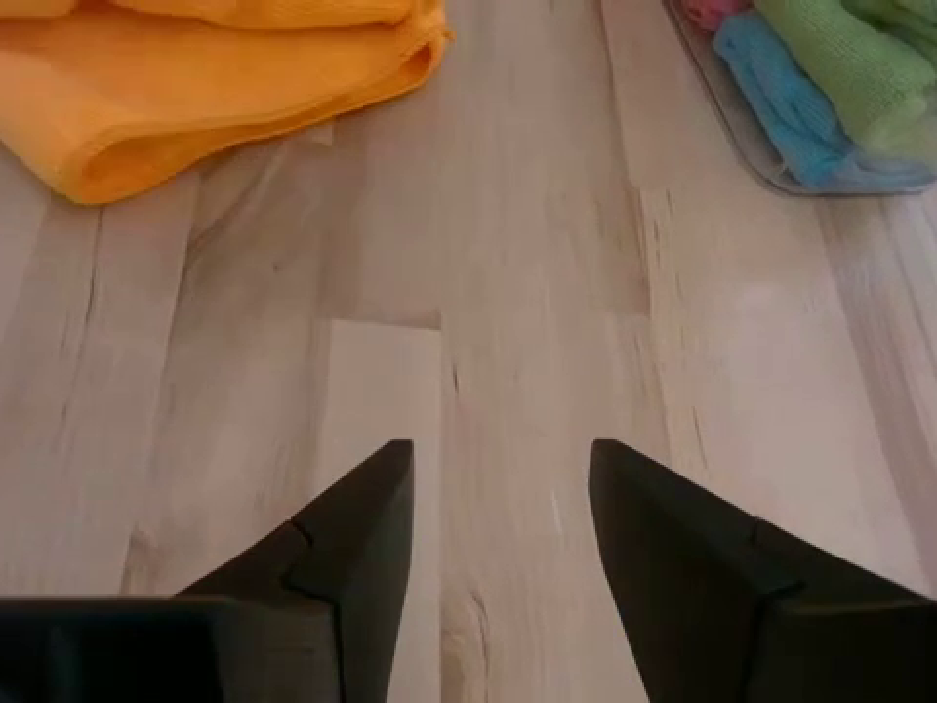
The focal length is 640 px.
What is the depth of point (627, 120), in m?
0.32
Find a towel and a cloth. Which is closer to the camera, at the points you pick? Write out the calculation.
Towel: pixel (828, 165), depth ≈ 31.5 cm
Cloth: pixel (112, 88), depth ≈ 21.7 cm
Compare the depths: 21.7 < 31.5
Closer to the camera: cloth
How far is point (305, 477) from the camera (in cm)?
19.9
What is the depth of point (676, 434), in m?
0.25
